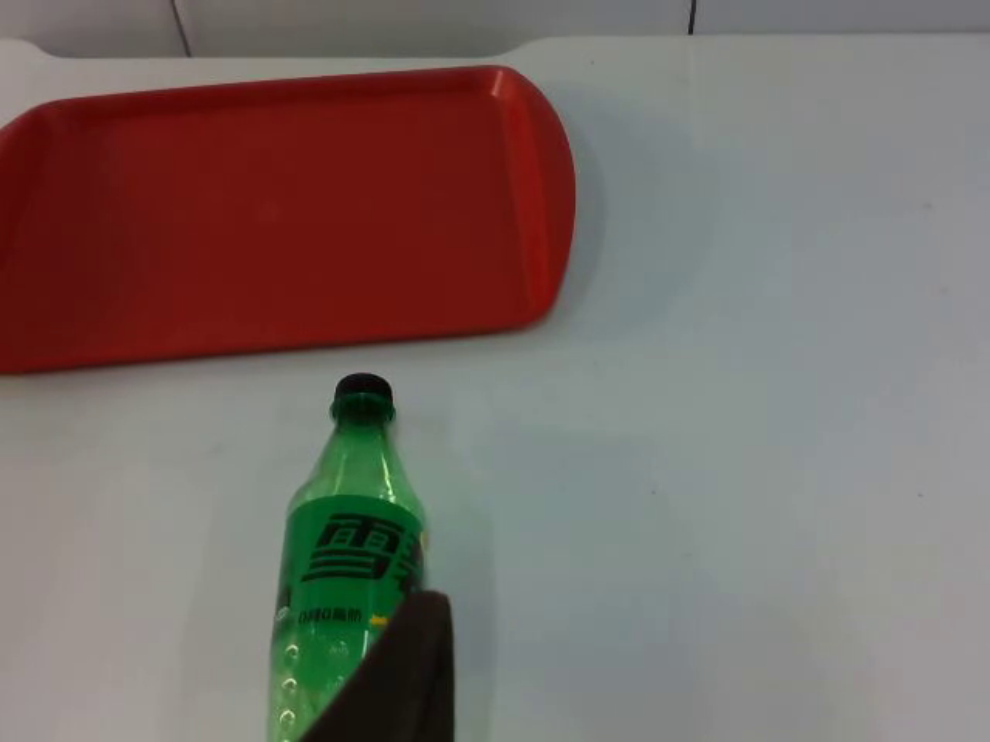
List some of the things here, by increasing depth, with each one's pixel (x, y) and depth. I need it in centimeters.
1. green plastic bottle: [353, 543], 37.8 cm
2. red tray: [393, 206], 60.0 cm

